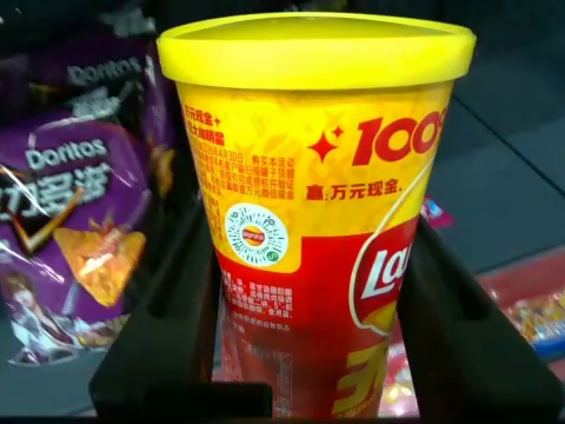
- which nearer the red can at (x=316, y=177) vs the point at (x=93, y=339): red can at (x=316, y=177)
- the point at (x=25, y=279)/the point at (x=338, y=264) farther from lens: point at (x=25, y=279)
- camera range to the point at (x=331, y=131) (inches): 2.5
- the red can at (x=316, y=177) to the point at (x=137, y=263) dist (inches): 11.7
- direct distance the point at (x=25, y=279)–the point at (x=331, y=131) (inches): 14.0
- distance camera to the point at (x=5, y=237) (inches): 12.8
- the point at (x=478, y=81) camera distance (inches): 19.5
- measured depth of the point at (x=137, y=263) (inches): 13.0
